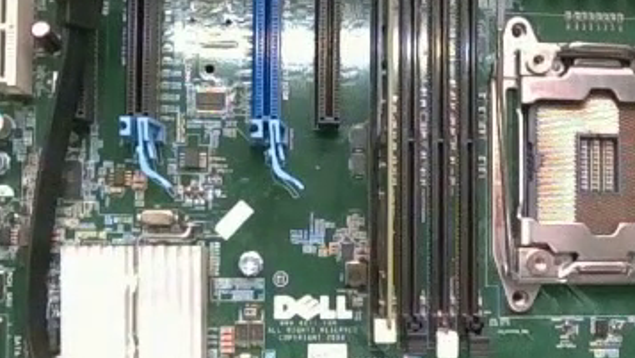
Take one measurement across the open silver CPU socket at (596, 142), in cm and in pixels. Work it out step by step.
Actual span: about 8.5 cm
Endpoints: (595, 44), (598, 284)
Span in pixels = sqrt((598 - 595)^2 + (284 - 44)^2) = 240 px
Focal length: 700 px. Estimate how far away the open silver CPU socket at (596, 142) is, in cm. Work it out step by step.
Depth = focal length * actual span / span in pixels = 700 * 8.5 / 240 = 24.8 cm
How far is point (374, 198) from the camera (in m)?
0.240
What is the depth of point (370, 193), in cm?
24.1
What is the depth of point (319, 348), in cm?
23.7
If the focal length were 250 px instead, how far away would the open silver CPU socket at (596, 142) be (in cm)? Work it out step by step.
Depth = focal length * actual span / span in pixels = 250 * 8.5 / 240 = 8.9 cm
